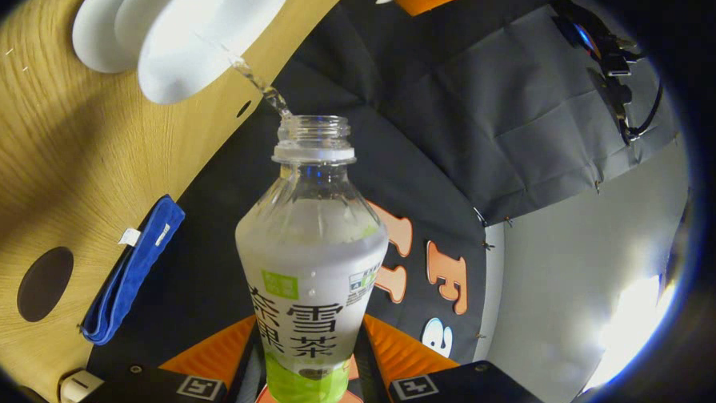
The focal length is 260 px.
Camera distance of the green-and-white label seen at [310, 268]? about 0.070 metres
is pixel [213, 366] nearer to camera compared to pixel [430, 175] yes
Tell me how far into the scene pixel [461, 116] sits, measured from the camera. about 0.905 metres
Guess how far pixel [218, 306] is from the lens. about 0.430 metres
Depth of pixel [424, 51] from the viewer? about 0.727 metres
